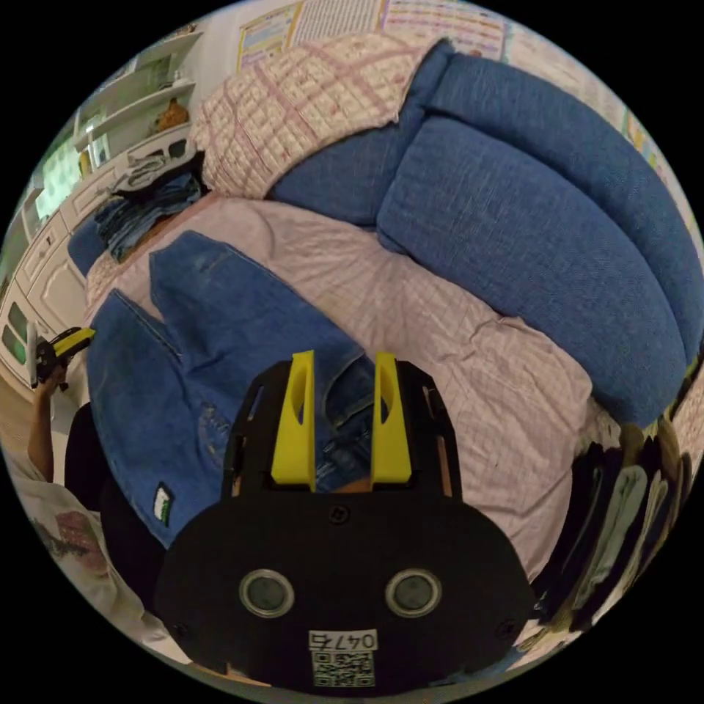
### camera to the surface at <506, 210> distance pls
~0.345 metres

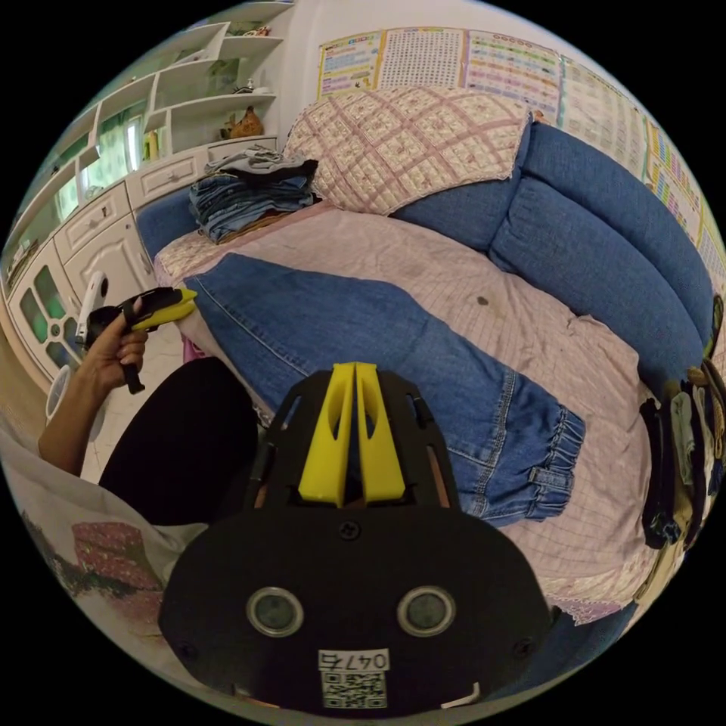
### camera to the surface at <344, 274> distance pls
~0.647 metres

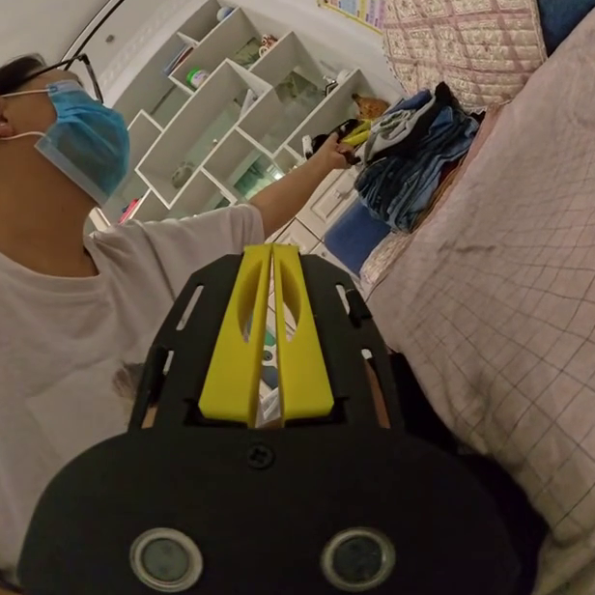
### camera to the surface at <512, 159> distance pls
~0.486 metres

